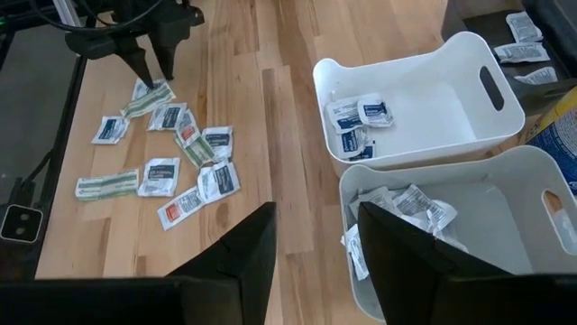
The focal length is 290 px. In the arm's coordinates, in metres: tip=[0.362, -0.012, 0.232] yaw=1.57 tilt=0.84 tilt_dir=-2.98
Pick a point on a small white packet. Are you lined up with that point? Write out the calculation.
Small white packet: at (160, 170)
Spot straight below the gripper: (343, 275)
Gap right in the image ≈ -0.239 m
Gap up in the image ≈ 0.138 m
Image right, in the arm's axes = (cos(yaw), sin(yaw)) = (cos(1.57), sin(1.57)) = (0.001, 1.000)
Image up, in the arm's axes = (-sin(yaw), cos(yaw)) = (-1.000, 0.001)
Move = gap right × image right + gap up × image up = -0.239 × (0.001, 1.000) + 0.138 × (-1.000, 0.001) = (-0.138, -0.239) m
New position = tip + move = (0.362, -0.012) + (-0.138, -0.239) = (0.224, -0.251) m
Distance to move = √((-0.138)² + (-0.239)²) = 0.276 m
Lined up (within 0.02 m)? 0.276 ≥ 0.02, so no
